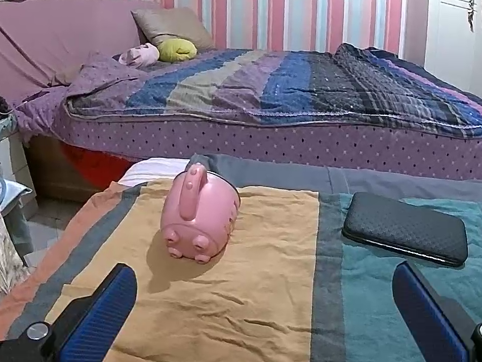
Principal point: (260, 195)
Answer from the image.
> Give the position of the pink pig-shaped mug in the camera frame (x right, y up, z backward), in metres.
(-0.057, -0.036, -0.281)
